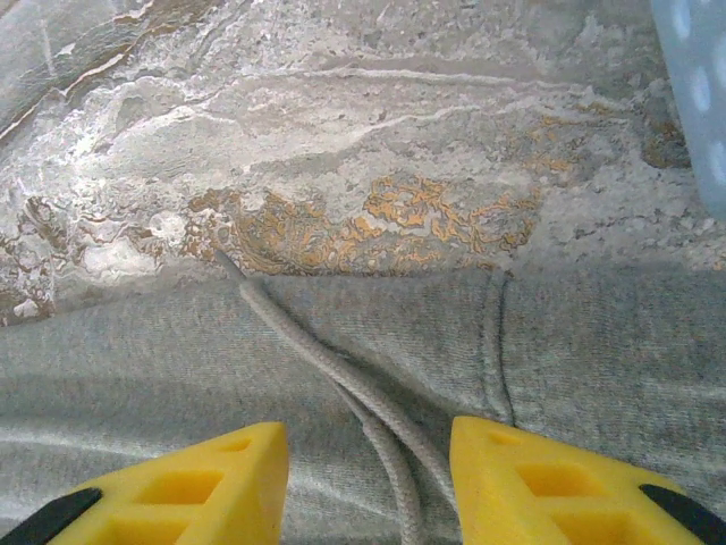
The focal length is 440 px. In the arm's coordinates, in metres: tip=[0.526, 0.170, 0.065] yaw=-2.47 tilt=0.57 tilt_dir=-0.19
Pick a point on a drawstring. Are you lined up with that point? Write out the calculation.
Drawstring: pixel (328, 363)
Where the gripper would land: (408, 402)
Offset right in the picture ≈ -0.022 m
Offset up in the picture ≈ 0.009 m
Picture right, in the arm's axes = (cos(yaw), sin(yaw)) = (cos(-2.47), sin(-2.47)) = (-0.783, -0.622)
Picture up, in the arm's axes = (-sin(yaw), cos(yaw)) = (0.622, -0.783)
Move = offset right · picture right + offset up · picture up = -0.022 · (-0.783, -0.622) + 0.009 · (0.622, -0.783) = (0.023, 0.007) m
Target = tip + move = (0.526, 0.170) + (0.023, 0.007) = (0.549, 0.177) m
Distance to move = √(0.023² + 0.007²) = 0.024 m
Lined up (within 0.02 m)? 0.024 ≥ 0.02, so no
